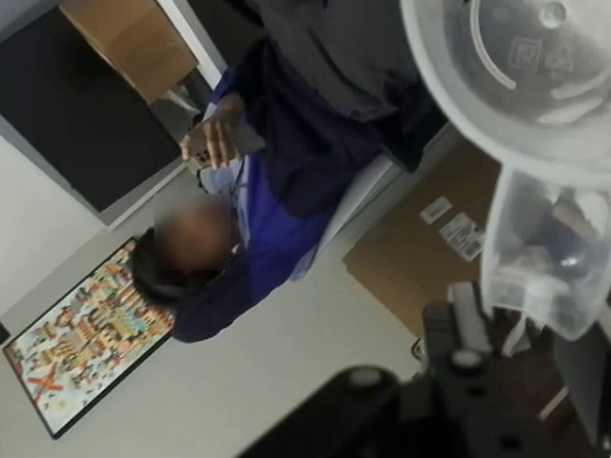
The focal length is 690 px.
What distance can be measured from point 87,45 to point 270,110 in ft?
3.13

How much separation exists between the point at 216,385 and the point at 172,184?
0.85 metres

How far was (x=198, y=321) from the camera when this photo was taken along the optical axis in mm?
1724

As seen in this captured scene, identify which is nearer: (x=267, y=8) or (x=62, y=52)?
(x=267, y=8)

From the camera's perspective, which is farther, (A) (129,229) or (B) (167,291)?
(A) (129,229)

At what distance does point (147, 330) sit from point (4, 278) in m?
0.67

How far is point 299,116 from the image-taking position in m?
1.59

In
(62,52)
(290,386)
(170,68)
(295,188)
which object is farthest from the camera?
(290,386)

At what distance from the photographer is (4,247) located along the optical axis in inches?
116.72

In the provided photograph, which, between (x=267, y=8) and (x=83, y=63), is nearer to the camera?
(x=267, y=8)

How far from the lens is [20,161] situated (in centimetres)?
267.9

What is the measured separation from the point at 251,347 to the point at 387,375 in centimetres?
269.4

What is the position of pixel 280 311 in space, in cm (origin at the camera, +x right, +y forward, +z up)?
(-9.3, 278.0, -32.8)

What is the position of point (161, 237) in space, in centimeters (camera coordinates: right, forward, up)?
(-34.4, 174.4, -2.2)

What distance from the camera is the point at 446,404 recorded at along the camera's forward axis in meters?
0.11

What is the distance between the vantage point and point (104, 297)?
3.07m

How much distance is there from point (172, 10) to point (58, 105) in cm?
79.8

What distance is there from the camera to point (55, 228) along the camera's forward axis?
302.6cm

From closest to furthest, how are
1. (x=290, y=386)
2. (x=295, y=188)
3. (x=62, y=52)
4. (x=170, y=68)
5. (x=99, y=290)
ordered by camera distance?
1. (x=295, y=188)
2. (x=170, y=68)
3. (x=62, y=52)
4. (x=290, y=386)
5. (x=99, y=290)

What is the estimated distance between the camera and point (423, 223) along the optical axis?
8.222ft

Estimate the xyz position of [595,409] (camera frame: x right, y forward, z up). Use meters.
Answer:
(0.058, 0.132, -0.036)

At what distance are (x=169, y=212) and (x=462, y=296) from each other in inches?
67.04

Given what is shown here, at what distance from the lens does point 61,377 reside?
3007mm
